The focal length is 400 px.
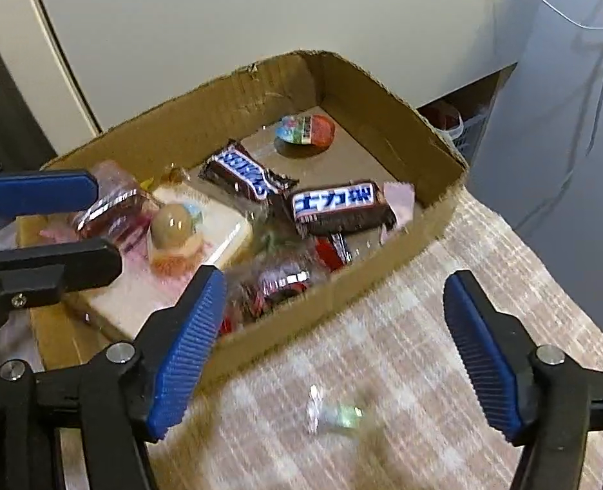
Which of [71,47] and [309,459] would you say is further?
[71,47]

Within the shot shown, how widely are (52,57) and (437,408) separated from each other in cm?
33.8

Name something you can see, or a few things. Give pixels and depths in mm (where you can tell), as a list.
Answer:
- round jelly cup [305,129]: 285 mm
- clear-wrapped candy [331,414]
- checked cloth [392,346]: 228 mm
- cardboard box [430,147]: 232 mm
- pink packet [402,201]: 262 mm

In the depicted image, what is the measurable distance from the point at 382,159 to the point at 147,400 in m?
0.253

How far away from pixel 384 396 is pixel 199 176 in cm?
20.3

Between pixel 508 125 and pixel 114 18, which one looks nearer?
pixel 114 18

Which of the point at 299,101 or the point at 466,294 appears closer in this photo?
the point at 466,294

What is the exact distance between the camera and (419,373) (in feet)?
0.712

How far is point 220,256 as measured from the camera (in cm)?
21.6

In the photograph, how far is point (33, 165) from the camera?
402mm

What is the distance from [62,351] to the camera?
190 mm

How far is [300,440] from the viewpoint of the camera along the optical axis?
20.5cm

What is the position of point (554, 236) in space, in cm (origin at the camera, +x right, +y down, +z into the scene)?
(49.5, 0.2, 67.3)

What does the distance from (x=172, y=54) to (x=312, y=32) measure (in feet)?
0.439

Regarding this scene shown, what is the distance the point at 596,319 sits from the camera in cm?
63.8

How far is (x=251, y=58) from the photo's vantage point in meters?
0.322

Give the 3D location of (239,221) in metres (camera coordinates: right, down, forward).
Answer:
(-0.037, -0.014, 0.232)

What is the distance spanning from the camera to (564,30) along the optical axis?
44.0 cm
